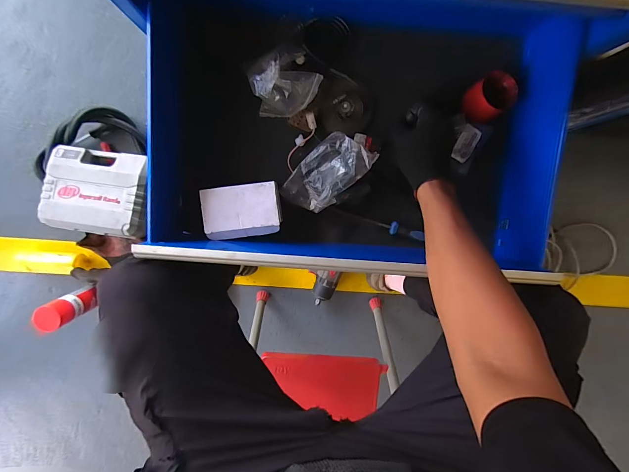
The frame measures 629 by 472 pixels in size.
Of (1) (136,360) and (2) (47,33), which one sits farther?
(2) (47,33)

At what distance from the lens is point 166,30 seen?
0.445 meters

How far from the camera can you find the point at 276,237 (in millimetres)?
557

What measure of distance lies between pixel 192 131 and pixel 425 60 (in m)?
0.430

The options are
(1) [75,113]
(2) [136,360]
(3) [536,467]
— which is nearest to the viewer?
(3) [536,467]

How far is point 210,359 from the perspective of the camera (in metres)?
0.439

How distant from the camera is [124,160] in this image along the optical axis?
32.24 inches

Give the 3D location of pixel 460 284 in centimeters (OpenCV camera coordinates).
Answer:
(16.7, 5.6, 35.8)

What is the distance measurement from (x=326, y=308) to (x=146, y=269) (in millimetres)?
645

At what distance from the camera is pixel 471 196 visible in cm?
54.7

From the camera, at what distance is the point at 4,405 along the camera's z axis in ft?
3.286

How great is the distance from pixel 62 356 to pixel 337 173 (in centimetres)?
111.6

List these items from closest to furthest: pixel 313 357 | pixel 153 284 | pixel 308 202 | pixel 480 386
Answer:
pixel 480 386 → pixel 153 284 → pixel 308 202 → pixel 313 357

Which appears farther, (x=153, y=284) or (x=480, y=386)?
(x=153, y=284)

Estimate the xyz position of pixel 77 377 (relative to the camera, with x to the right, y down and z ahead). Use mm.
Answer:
(-785, 467, 1034)

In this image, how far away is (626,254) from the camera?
1.302m

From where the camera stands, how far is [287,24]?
21.04 inches

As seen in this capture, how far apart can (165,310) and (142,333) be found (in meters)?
0.039

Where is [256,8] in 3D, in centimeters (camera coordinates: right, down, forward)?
(-9.4, -36.7, 50.4)

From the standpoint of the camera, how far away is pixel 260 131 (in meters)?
0.592

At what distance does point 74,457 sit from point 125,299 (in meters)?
1.036

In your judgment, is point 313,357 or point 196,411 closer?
point 196,411

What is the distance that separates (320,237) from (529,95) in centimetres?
42.0
